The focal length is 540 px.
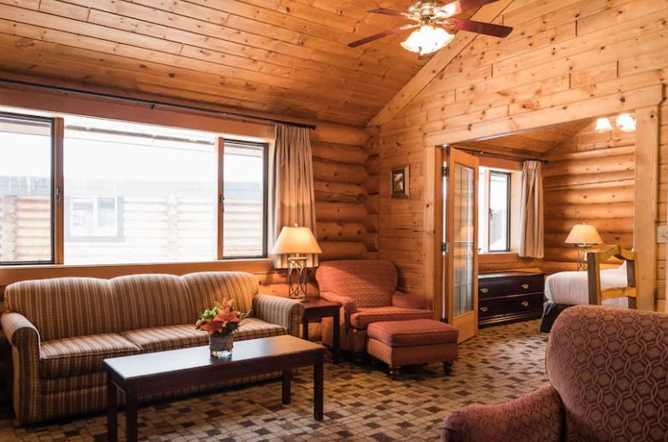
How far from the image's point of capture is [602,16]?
4093mm

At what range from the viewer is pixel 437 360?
15.3ft

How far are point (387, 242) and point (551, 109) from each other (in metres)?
2.36

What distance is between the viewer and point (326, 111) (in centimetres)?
576

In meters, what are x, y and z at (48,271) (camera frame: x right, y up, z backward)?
(-2.29, -0.40, -4.28)

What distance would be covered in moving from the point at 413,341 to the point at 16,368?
9.45 ft

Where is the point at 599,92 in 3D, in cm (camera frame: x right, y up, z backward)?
(203, 99, -411)

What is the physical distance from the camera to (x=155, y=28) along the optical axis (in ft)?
13.4

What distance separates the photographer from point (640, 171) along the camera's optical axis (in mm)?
3808

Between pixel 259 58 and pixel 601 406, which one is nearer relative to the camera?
pixel 601 406

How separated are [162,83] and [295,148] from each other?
147 cm

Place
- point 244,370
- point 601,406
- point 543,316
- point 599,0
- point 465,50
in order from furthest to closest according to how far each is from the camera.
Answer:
point 543,316
point 465,50
point 599,0
point 244,370
point 601,406

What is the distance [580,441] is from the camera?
6.64ft

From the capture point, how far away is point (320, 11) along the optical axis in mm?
4376

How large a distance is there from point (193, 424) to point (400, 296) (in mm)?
2581

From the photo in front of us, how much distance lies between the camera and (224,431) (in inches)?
134

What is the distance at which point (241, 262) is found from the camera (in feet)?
17.3

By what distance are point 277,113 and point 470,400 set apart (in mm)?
3266

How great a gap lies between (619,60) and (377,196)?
2.91m

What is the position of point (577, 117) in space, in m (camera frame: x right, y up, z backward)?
(1.92, 0.82, -4.24)

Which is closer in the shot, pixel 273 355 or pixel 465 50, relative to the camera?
pixel 273 355

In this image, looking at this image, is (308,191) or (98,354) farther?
(308,191)

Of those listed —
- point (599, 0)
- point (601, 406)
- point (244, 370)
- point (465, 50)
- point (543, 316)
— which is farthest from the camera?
point (543, 316)
